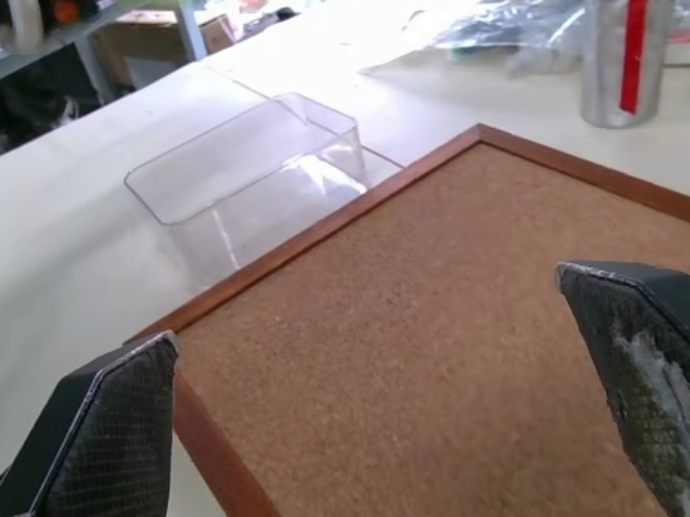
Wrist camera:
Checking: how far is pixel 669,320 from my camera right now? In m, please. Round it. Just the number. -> 0.07
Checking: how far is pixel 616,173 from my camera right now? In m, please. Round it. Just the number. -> 0.37
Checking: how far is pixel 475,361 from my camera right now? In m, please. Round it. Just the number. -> 0.28
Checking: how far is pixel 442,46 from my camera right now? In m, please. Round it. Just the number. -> 0.55
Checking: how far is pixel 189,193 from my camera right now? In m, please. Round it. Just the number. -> 0.44
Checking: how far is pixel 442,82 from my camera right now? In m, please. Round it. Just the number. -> 0.54
